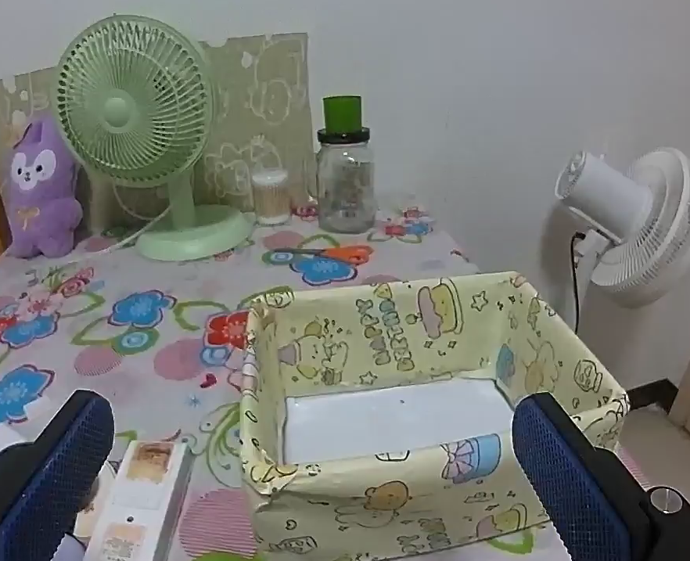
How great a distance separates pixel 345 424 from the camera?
338mm

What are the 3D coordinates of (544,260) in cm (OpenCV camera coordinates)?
(40.7, -3.7, 92.7)

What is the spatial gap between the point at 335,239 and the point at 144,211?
1.117 ft

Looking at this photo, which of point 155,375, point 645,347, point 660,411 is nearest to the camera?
point 155,375

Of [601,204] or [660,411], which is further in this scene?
[660,411]

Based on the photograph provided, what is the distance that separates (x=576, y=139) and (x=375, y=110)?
40.2cm

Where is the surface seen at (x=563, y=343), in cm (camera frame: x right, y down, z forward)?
(13.4, 3.9, 27.3)

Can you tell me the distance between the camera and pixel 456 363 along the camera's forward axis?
1.183ft

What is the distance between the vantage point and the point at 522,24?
2.321ft

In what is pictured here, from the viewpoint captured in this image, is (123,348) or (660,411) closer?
(123,348)

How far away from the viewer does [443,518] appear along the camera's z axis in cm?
22.2

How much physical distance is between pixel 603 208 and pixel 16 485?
79.9cm

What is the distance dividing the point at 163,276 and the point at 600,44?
85.3 cm

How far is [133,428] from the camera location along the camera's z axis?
0.340 m

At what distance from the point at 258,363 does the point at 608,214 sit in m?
0.658

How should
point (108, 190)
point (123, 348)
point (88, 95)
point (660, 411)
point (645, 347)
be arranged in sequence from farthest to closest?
1. point (660, 411)
2. point (645, 347)
3. point (108, 190)
4. point (88, 95)
5. point (123, 348)

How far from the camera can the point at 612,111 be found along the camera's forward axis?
80.1 centimetres

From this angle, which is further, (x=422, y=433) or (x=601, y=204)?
(x=601, y=204)

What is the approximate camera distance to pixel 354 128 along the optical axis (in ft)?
2.031

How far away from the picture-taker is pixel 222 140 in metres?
0.726

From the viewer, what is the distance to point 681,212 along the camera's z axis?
0.593 m

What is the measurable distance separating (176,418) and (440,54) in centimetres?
66.6

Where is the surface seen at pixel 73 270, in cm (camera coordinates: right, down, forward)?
(-37.9, -1.1, 59.9)
